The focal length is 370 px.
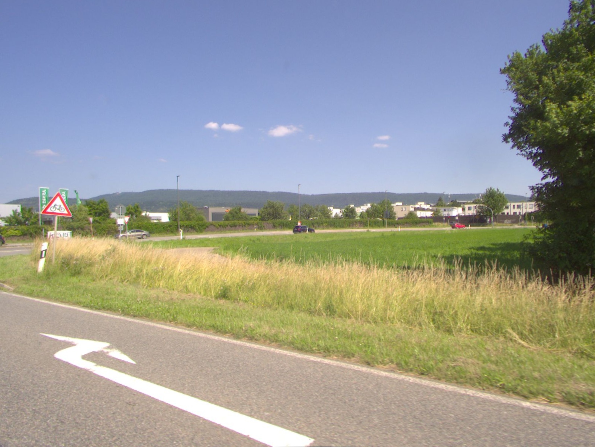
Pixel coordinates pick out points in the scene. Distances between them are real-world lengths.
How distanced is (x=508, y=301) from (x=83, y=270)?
1209 centimetres

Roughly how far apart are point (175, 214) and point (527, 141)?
64.1 metres

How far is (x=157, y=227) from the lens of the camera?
2553 inches

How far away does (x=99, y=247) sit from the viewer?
14180 mm

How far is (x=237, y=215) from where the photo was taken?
80.7 m

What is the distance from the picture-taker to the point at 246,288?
27.8 ft

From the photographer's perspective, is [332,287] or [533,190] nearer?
[332,287]

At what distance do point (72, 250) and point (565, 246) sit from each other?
1771 cm

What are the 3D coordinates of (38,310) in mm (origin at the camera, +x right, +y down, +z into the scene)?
(-4998, 1626, 7347)

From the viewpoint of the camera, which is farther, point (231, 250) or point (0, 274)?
point (231, 250)

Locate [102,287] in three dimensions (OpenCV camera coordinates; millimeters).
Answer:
(-5098, 1619, 9868)

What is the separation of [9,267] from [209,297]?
10.4m

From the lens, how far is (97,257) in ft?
46.1

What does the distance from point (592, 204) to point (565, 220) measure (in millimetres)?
1192

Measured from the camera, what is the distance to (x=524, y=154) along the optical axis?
1105 cm

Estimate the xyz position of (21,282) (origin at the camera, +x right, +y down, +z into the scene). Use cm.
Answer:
(-764, 157, 1060)

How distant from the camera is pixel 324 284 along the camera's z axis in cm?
935

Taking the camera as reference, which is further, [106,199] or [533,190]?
[106,199]

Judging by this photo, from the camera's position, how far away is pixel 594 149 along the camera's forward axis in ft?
30.8

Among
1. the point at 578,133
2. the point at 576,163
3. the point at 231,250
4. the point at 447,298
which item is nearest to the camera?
the point at 447,298

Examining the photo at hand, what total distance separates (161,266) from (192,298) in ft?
8.72

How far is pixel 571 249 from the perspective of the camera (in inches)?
416

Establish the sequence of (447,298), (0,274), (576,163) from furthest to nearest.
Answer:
(0,274) → (576,163) → (447,298)
